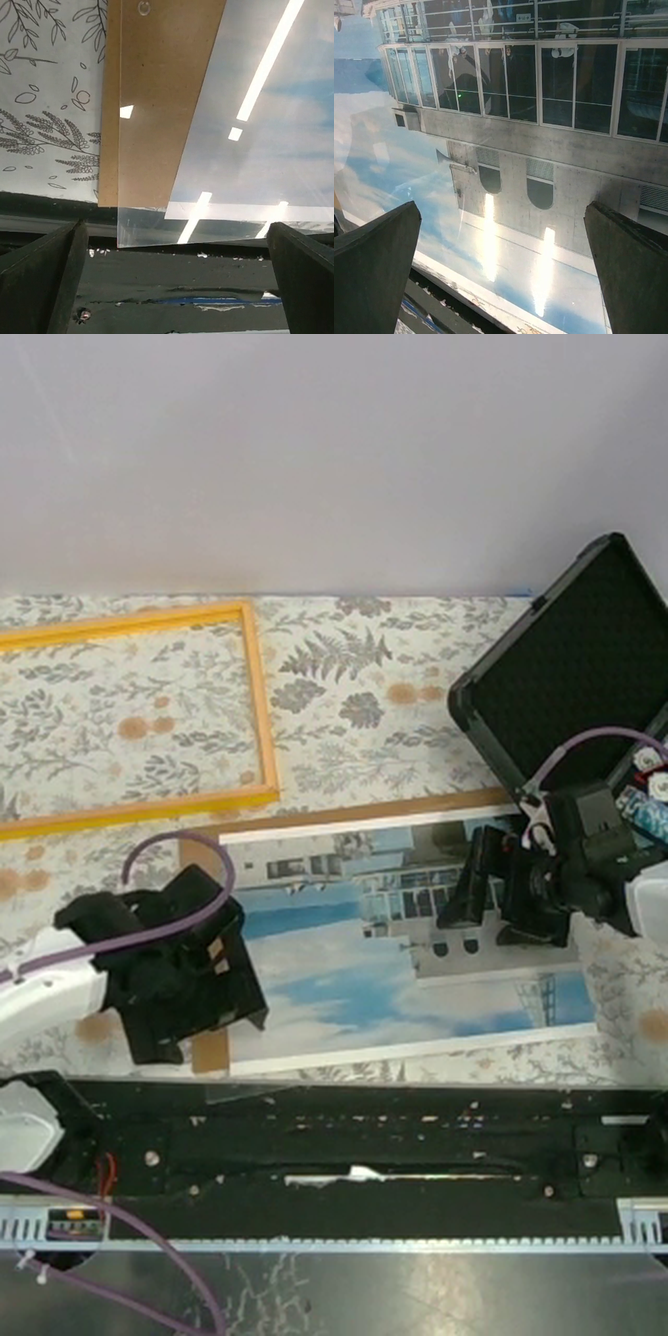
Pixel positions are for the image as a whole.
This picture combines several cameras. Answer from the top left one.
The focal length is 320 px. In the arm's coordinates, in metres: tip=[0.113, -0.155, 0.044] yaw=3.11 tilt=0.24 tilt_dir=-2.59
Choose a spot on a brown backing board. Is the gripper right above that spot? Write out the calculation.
Brown backing board: at (154, 103)
Spot straight below the gripper: (165, 177)
Gap right in the image ≈ -0.003 m
Gap up in the image ≈ 0.044 m
Image right, in the arm's axes = (cos(yaw), sin(yaw)) = (cos(3.11), sin(3.11)) = (-1.000, 0.032)
Image up, in the arm's axes = (-sin(yaw), cos(yaw)) = (-0.032, -1.000)
Move = gap right × image right + gap up × image up = -0.003 × (-1.000, 0.032) + 0.044 × (-0.032, -1.000) = (0.002, -0.044) m
New position = tip + move = (0.113, -0.155) + (0.002, -0.044) = (0.115, -0.199) m
Distance to move = √(0.002² + (-0.044)²) = 0.044 m
Lined up (within 0.02 m)? 0.044 ≥ 0.02, so no
